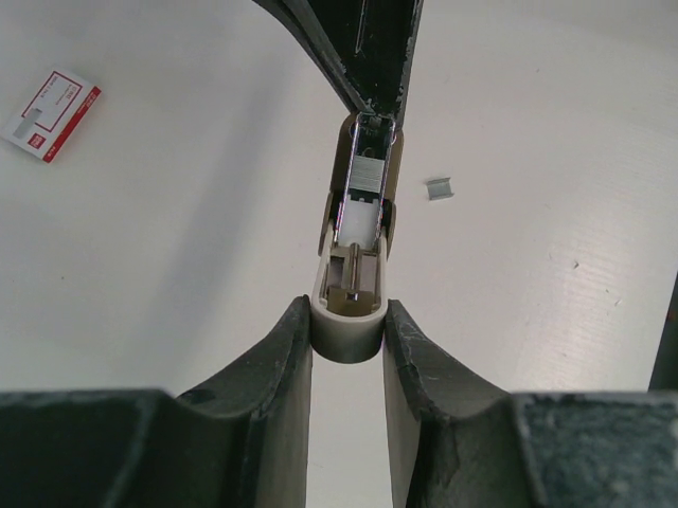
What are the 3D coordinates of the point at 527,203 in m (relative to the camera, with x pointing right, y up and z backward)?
(0.137, 0.037, -0.327)

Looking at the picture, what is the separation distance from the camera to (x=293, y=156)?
0.343 m

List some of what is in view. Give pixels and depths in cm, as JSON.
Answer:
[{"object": "open metal channel", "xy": [366, 175], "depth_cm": 17.2}, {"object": "small staple strip", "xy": [441, 189], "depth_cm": 33.2}]

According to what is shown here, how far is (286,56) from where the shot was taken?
14.20 inches

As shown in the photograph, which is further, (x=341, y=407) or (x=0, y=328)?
(x=0, y=328)

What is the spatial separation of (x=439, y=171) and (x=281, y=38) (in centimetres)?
16.5

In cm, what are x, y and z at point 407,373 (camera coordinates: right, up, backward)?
(1.3, -2.3, -8.7)

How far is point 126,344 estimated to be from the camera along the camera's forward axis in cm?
32.0

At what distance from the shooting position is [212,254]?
1.084ft

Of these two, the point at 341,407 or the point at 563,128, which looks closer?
the point at 341,407

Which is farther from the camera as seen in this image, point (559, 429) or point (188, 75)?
point (188, 75)

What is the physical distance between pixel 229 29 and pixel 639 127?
327 millimetres

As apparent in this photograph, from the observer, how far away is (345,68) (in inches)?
7.22

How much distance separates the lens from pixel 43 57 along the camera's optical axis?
370 mm

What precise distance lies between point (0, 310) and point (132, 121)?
0.545ft

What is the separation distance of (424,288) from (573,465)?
292 millimetres

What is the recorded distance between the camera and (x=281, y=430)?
0.251ft

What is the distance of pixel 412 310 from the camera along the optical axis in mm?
316
